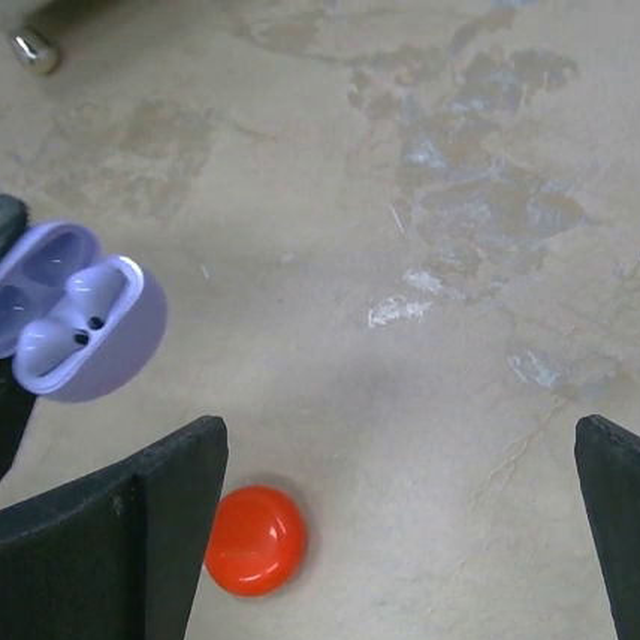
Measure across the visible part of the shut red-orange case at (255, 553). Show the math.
True size ≈ 4.9 cm
Edges: (244, 596), (273, 487)
Apparent size = √((273 - 244)² + (596 - 487)²) = 113 px
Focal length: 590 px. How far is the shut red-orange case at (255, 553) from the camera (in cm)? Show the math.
Depth = focal length · true size / apparent size = 590 · 4.9 / 113 = 25.6 cm
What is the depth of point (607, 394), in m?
0.256
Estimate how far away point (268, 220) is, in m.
0.330
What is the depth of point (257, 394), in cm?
30.3
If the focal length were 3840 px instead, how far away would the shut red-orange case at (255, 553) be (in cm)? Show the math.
Depth = focal length · true size / apparent size = 3840 · 4.9 / 113 = 166.5 cm
